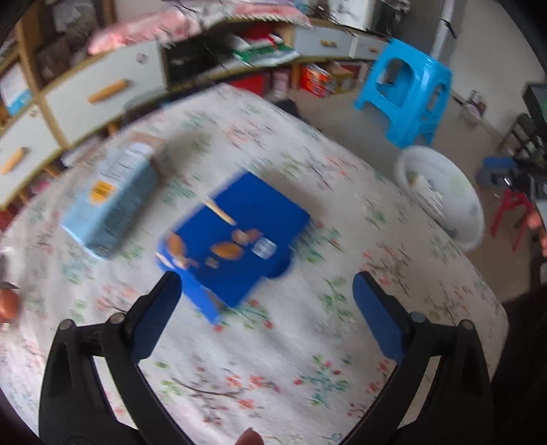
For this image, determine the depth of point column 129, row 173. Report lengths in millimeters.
about 152 mm
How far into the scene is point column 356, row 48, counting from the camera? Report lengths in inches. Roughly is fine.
about 34 in
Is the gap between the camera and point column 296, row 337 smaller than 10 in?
yes
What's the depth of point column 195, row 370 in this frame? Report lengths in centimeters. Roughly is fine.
about 11 cm
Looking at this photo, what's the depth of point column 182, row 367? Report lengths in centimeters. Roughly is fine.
about 11 cm
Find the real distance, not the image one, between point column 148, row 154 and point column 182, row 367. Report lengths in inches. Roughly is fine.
about 7 in
